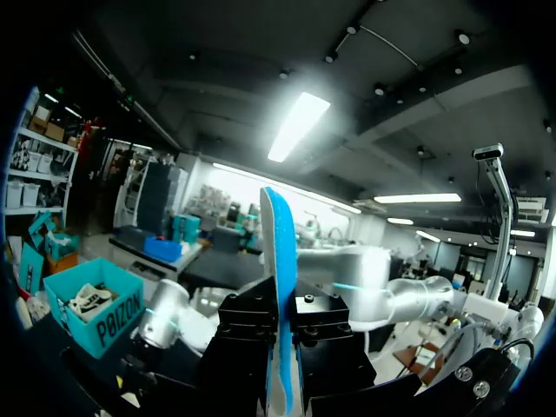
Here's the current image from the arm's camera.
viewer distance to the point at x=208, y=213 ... 4.78 m.
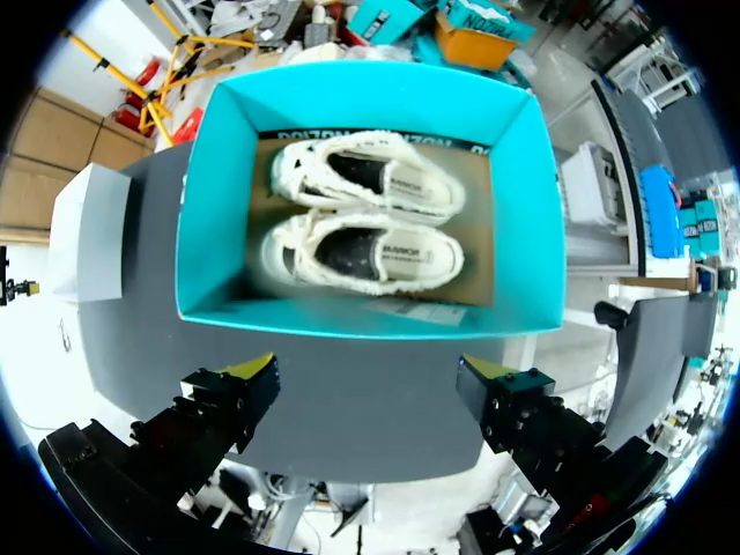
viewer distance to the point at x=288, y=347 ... 0.35 m.
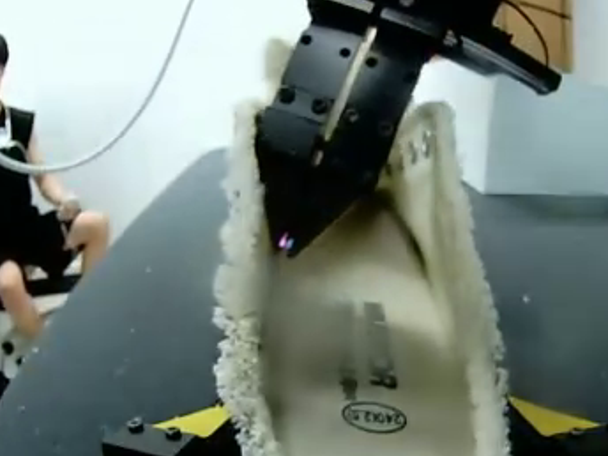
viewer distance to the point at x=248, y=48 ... 1.39 m.
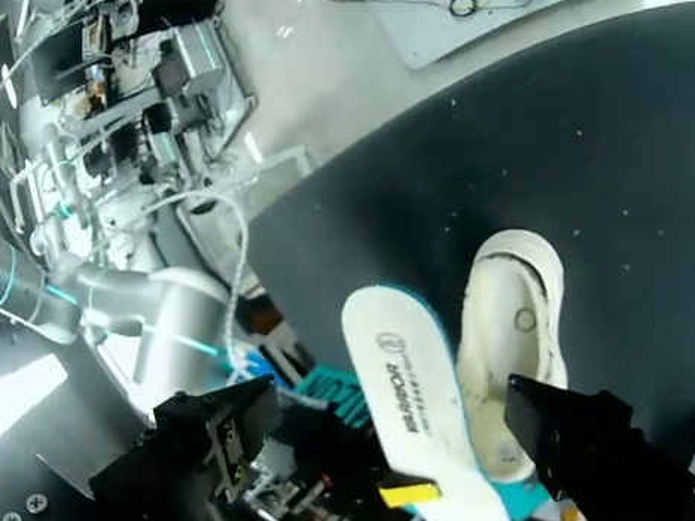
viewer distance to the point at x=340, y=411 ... 0.54 m.
